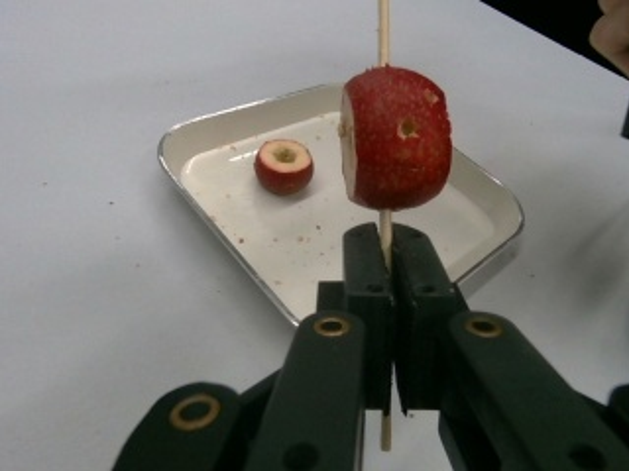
Q1. For this image, determine the depth of point column 423, row 383. Use m. Reply in plain English.
A1. Along the camera's viewing axis, point column 423, row 383 is 0.075 metres out.

Q2. Does the shallow tray located at column 496, row 201 lie beyond 0.45 metres of the camera? (yes/no)
A2. No.

Q3. So how far is point column 52, row 324 from the shallow tray located at column 496, row 201? Use m. Reply in plain English.
A3. The estimated distance from the shallow tray located at column 496, row 201 to point column 52, row 324 is 0.218 metres.

Q4. Please tell me whether point column 52, row 324 or point column 547, row 46 is farther from the camera. Reply in plain English.
A4. Of the pair point column 52, row 324 and point column 547, row 46, the one farther out is point column 547, row 46.

Q5. Between point column 551, row 420 and point column 411, row 87, how much farther out is the latter? Use m. Reply in plain English.
A5. Behind point column 551, row 420, at a greater camera distance, sits point column 411, row 87, by 0.024 metres.

Q6. Need depth of point column 95, row 114 from the camera. Use m. Reply in plain English.
A6. Point column 95, row 114 appears at a camera distance of 0.245 metres.

Q7. Compute the depth of point column 118, row 97 in camera coordinates. Use m. Reply in plain English.
A7. Point column 118, row 97 appears at a camera distance of 0.259 metres.

Q8. Give me the direct distance from point column 551, row 420 to point column 411, row 87. Use m. Reply in plain English.
A8. As the crow flies, point column 551, row 420 to point column 411, row 87 is 0.054 metres.

